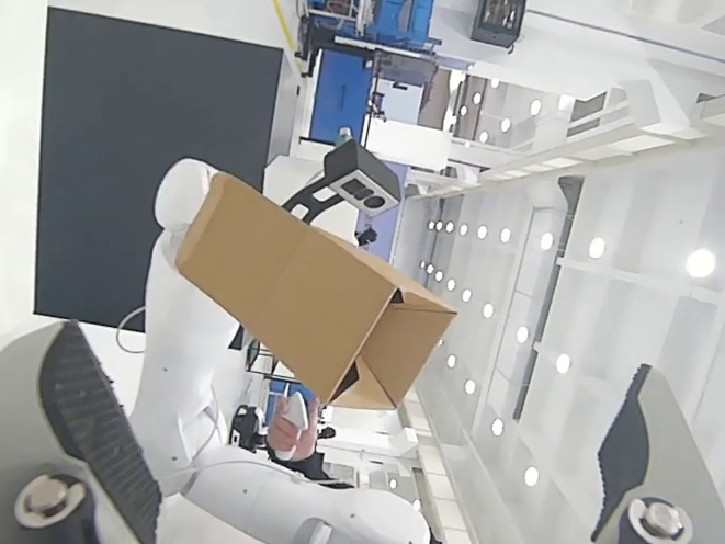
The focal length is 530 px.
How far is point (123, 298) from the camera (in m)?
1.331
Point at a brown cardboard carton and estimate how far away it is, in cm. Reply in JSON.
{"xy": [351, 326], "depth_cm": 29.9}
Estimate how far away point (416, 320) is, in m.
0.350
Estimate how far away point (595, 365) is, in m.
6.227
